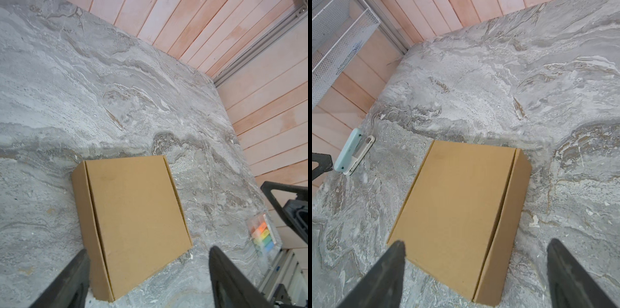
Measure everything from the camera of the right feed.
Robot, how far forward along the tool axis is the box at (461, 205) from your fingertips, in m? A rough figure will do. 0.13 m
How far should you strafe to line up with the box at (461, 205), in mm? left: 21 mm
